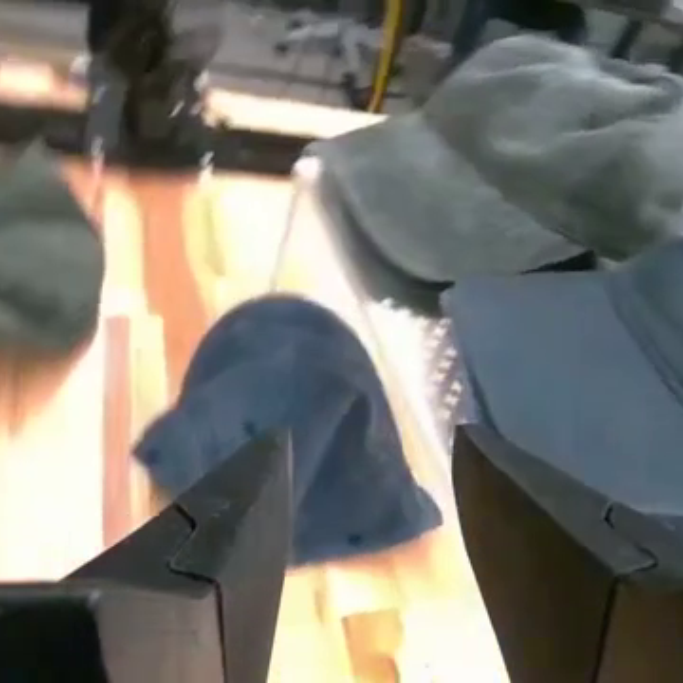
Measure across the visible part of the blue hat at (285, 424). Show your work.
Actual size ≈ 20.6 cm
Endpoints: (190, 365), (440, 520)
Size in pixels = √((440 - 190)² + (520 - 365)²) = 294 px
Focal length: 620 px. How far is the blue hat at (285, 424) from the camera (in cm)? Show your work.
Distance = focal length · actual size / size in pixels = 620 · 20.6 / 294 = 43.4 cm
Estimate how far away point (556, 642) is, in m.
0.070
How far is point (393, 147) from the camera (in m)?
0.355
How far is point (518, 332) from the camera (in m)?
0.266
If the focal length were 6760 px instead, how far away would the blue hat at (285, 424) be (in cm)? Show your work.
Distance = focal length · actual size / size in pixels = 6760 · 20.6 / 294 = 473.7 cm
